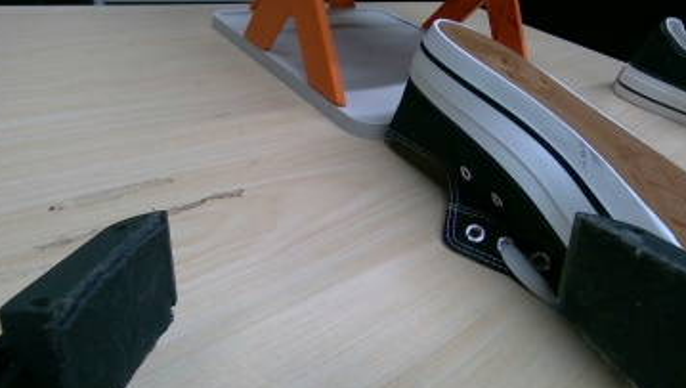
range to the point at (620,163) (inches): 6.6
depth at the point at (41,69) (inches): 11.3
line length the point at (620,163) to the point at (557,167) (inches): 0.9
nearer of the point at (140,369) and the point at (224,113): point at (140,369)
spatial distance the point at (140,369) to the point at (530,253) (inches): 6.7
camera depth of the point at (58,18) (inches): 14.6
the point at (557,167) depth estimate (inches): 6.8
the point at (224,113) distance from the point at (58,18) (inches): 9.0
